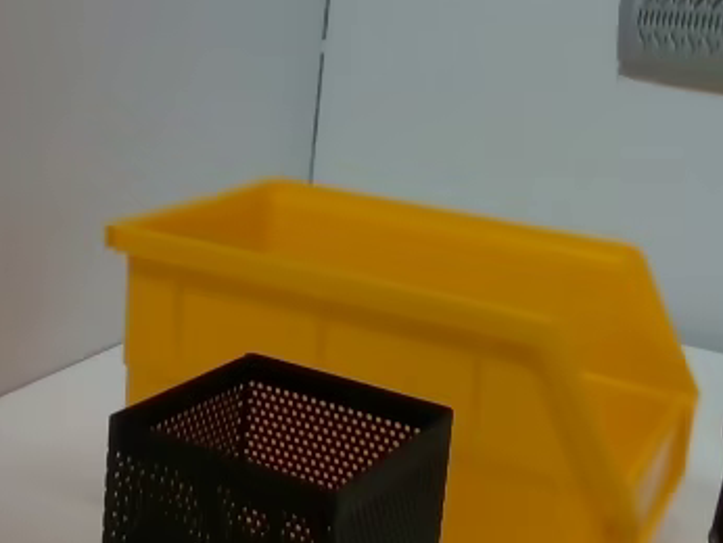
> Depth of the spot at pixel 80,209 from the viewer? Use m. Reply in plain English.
The estimated depth of the spot at pixel 80,209 from the camera is 0.666 m.
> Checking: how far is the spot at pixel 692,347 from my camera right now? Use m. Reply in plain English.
In this image, the depth of the spot at pixel 692,347 is roughly 0.848 m.
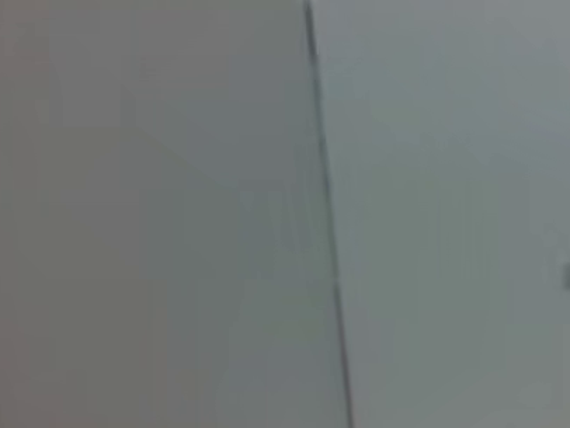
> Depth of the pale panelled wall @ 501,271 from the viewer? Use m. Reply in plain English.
The estimated depth of the pale panelled wall @ 501,271 from the camera is 0.669 m.
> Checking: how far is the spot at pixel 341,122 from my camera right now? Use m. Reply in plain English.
In this image, the depth of the spot at pixel 341,122 is roughly 0.710 m.
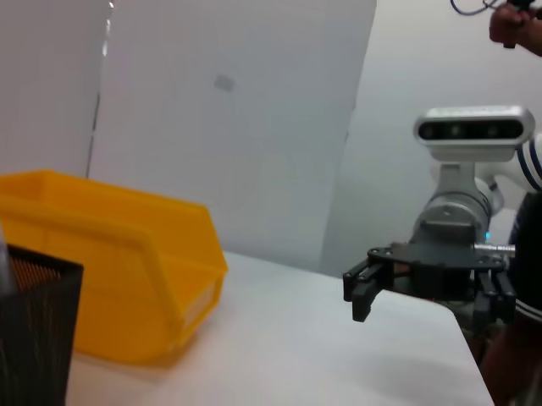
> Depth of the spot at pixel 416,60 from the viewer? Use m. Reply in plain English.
The estimated depth of the spot at pixel 416,60 from the camera is 2.375 m.
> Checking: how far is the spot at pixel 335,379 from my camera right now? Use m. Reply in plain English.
In this image, the depth of the spot at pixel 335,379 is roughly 0.473 m.
